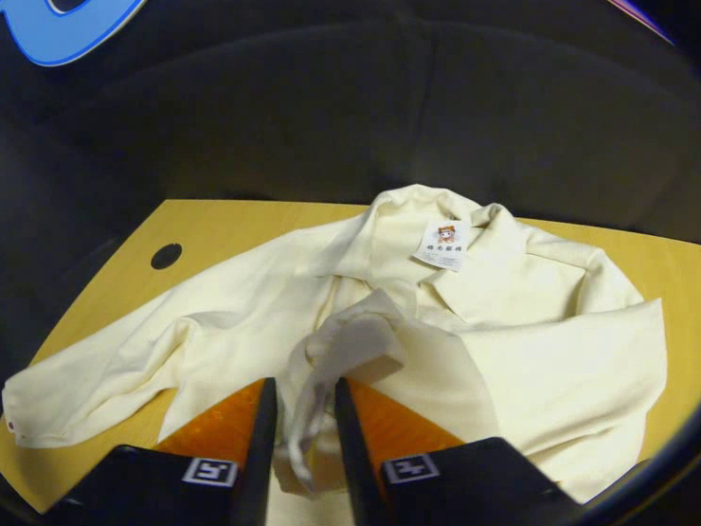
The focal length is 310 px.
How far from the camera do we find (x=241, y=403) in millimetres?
112

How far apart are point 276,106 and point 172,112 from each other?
135mm

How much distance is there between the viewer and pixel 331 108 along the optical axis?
260mm

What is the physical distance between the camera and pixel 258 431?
0.092 m

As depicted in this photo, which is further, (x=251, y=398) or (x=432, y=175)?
(x=432, y=175)

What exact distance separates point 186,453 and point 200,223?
0.406 meters

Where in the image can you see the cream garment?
(522, 349)

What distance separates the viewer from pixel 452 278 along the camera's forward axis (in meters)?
0.284

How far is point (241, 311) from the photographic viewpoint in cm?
28.1

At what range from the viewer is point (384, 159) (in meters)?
0.317

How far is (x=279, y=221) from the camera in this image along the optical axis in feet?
1.288

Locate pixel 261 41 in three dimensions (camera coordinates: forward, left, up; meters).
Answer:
(0.187, 0.065, 0.217)

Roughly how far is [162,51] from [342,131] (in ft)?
0.711

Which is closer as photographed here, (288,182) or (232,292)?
(232,292)

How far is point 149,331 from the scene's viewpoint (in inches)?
10.22

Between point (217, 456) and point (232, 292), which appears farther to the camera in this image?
point (232, 292)

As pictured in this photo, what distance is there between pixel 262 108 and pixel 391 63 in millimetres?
143

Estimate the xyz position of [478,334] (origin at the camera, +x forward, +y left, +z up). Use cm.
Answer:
(22.2, -10.4, -6.4)
